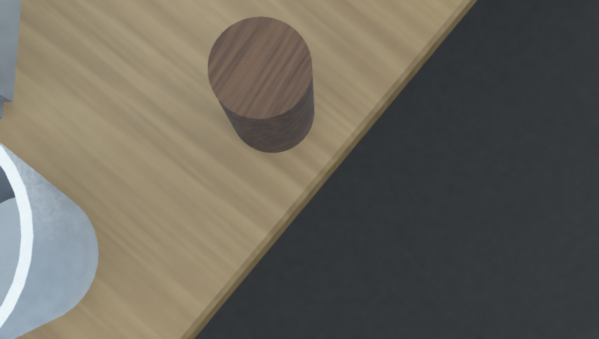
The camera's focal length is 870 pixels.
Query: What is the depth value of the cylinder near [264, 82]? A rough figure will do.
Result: around 10 inches
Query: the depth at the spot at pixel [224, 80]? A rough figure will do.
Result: around 10 inches
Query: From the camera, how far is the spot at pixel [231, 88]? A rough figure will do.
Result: around 10 inches
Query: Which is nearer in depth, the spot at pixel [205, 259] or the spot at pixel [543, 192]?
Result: the spot at pixel [205, 259]
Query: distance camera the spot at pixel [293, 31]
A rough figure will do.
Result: around 11 inches
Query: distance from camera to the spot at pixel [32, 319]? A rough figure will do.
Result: around 10 inches
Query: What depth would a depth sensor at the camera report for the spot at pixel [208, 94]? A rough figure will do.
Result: around 13 inches
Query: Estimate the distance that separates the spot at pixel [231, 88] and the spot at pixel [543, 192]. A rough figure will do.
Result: around 36 inches
